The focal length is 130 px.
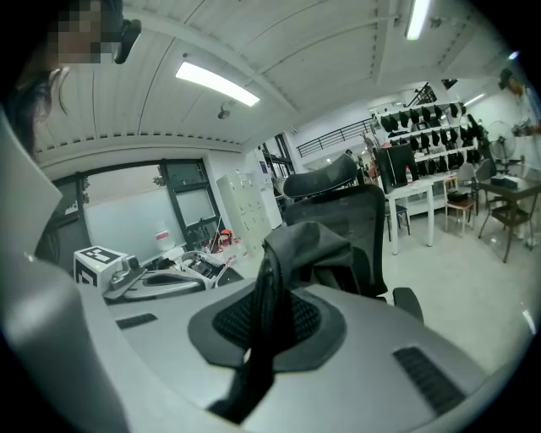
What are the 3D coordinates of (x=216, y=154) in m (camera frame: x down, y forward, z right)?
(-1.470, 2.791, -1.309)

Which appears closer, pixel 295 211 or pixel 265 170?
pixel 295 211

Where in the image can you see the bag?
[300,240]

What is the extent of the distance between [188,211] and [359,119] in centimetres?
826.2

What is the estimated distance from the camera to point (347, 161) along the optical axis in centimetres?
45.1

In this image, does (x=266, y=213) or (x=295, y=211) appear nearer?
(x=295, y=211)

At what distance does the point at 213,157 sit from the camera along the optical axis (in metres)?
2.707

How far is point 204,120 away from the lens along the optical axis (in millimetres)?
1874

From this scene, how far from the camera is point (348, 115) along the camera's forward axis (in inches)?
196.01

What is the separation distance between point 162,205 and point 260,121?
271.5 cm

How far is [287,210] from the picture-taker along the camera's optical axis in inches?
29.54

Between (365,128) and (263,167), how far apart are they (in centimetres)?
591.0

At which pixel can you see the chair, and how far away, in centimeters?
(356, 221), 53.3 centimeters

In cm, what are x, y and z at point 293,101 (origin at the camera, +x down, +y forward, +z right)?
(-233.7, 208.4, 46.9)

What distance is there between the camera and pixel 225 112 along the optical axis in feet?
4.863

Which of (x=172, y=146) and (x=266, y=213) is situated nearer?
(x=172, y=146)

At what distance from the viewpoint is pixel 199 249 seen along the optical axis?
94.01 inches

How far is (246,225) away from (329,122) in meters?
6.978

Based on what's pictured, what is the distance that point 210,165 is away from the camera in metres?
2.631
